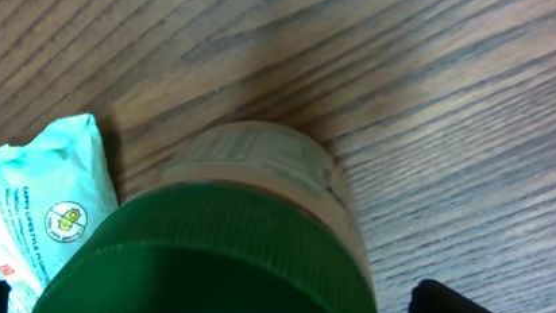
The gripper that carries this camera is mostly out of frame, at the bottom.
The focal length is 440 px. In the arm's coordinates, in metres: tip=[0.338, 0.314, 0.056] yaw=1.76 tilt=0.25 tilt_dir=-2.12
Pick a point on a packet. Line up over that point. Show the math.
Packet: at (6, 216)
Spot straight below the gripper: (219, 300)
Error right in the picture ≈ -0.073 m
Error up in the picture ≈ 0.000 m
Picture right, in the arm's axes = (cos(yaw), sin(yaw)) = (cos(1.76), sin(1.76)) = (-0.188, 0.982)
Picture up, in the arm's axes = (-sin(yaw), cos(yaw)) = (-0.982, -0.188)
Move = error right * picture right + error up * picture up = -0.073 * (-0.188, 0.982) + 0.000 * (-0.982, -0.188) = (0.014, -0.072) m
Goal = tip + move = (0.338, 0.314) + (0.014, -0.072) = (0.352, 0.242) m
Distance to move = sqrt(0.014^2 + (-0.072)^2) = 0.073 m
Lined up to begin with (within 0.02 m)? 0.073 >= 0.02, so no
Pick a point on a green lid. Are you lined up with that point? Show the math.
Green lid: at (211, 292)
Spot straight below the gripper: (219, 300)
Error right in the picture ≈ 0.003 m
Error up in the picture ≈ 0.018 m
Picture right, in the arm's axes = (cos(yaw), sin(yaw)) = (cos(1.76), sin(1.76)) = (-0.188, 0.982)
Picture up, in the arm's axes = (-sin(yaw), cos(yaw)) = (-0.982, -0.188)
Move = error right * picture right + error up * picture up = 0.003 * (-0.188, 0.982) + 0.018 * (-0.982, -0.188) = (-0.018, 0.000) m
Goal = tip + move = (0.338, 0.314) + (-0.018, 0.000) = (0.320, 0.314) m
Distance to move = sqrt((-0.018)^2 + 0.000^2) = 0.018 m
Lined up (within 0.02 m)? 0.018 < 0.02, so yes
